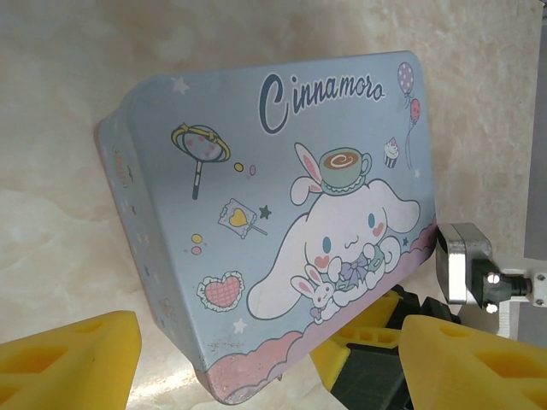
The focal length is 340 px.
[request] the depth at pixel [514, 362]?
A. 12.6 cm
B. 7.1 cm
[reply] B
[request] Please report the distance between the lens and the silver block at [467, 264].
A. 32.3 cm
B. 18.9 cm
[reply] B
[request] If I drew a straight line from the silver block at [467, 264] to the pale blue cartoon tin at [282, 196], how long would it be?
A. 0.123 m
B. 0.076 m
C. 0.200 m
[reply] A
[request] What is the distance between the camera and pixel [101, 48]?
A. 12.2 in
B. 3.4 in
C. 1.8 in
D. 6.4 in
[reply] D
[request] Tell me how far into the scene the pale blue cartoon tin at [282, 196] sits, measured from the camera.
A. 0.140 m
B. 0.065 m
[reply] A
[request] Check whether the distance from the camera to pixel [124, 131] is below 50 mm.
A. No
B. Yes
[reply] A
